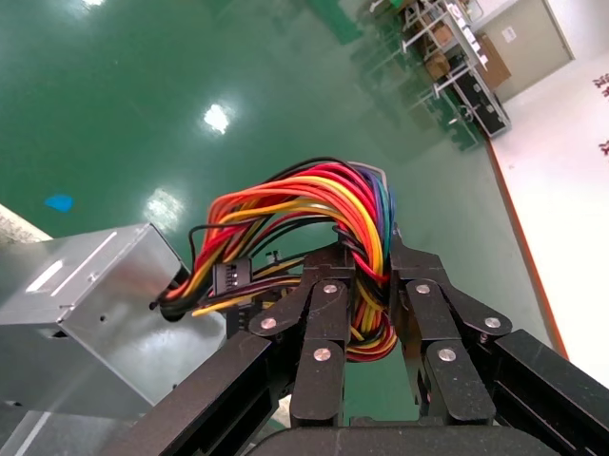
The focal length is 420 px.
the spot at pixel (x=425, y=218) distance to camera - 361.4 centimetres
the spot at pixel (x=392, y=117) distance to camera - 411.5 centimetres
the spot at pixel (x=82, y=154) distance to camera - 134.9 centimetres
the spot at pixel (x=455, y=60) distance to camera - 588.9 centimetres
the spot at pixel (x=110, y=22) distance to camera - 170.1 centimetres
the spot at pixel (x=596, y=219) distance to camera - 463.3 centimetres
